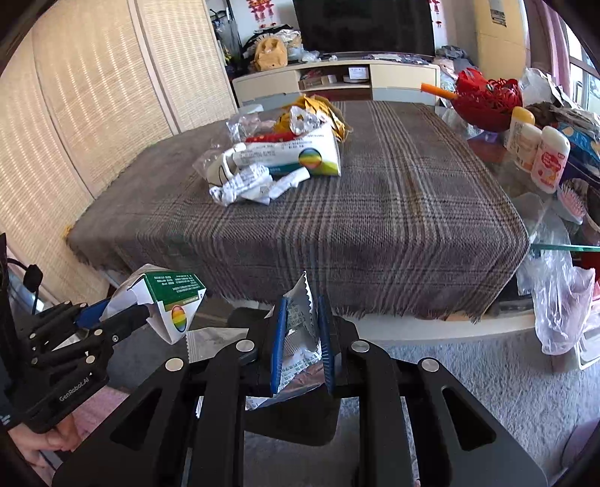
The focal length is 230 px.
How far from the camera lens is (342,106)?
51.8cm

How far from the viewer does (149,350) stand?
22.58 inches

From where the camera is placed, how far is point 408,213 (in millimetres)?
221

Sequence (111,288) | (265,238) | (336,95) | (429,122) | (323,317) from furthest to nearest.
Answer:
(336,95) > (111,288) > (429,122) > (265,238) > (323,317)

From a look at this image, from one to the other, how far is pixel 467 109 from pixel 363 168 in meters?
0.35

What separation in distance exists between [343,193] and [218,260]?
0.17 m

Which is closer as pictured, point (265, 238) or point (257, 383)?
point (257, 383)

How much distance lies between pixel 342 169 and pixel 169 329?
0.27 m

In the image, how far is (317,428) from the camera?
0.22 meters

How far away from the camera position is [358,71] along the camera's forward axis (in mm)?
1186

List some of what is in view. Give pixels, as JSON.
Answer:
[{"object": "red basket", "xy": [487, 99]}, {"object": "silver foil wrapper", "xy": [297, 329]}, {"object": "plastic bag", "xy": [562, 307]}]

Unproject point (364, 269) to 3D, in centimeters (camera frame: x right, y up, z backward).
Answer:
(7.0, -2.5, -24.2)

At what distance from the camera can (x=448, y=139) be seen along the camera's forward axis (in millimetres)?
324

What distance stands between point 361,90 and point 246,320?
1.70 metres

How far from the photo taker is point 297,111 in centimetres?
27.9

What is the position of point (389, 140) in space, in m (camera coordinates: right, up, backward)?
(0.152, 0.180, -0.341)

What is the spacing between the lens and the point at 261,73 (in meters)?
1.30
